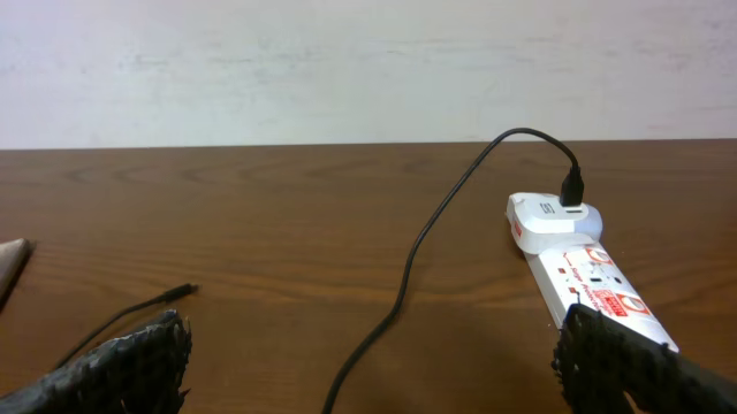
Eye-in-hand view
> Is the plug at [571, 189] beyond where the jaws end up after a 10 cm advance along their pointing direction?
A. No
B. Yes
B
> Work out how far left or right the plug at [571, 189] is from the claw.
A. left 17.7 cm
B. right 17.7 cm
B
